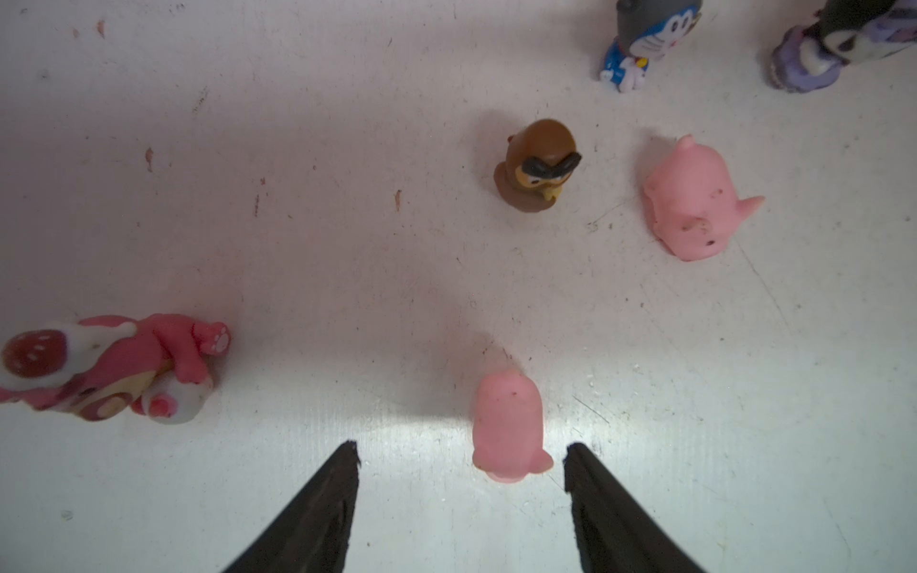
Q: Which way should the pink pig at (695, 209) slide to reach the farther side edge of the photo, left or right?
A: left
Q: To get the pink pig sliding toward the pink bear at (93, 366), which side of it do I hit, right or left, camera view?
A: right
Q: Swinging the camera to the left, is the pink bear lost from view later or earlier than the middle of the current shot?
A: later
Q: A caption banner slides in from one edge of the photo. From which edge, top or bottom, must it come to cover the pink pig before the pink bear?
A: top
